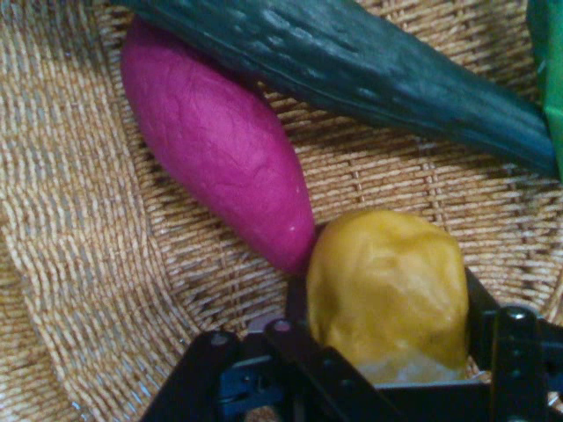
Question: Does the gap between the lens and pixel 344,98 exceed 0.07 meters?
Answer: yes

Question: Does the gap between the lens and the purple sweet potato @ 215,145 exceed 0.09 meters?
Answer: yes

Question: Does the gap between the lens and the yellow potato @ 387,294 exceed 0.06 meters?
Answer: yes

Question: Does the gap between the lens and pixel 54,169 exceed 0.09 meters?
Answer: yes

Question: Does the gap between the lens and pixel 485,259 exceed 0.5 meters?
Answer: no

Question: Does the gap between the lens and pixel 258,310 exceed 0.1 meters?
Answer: yes

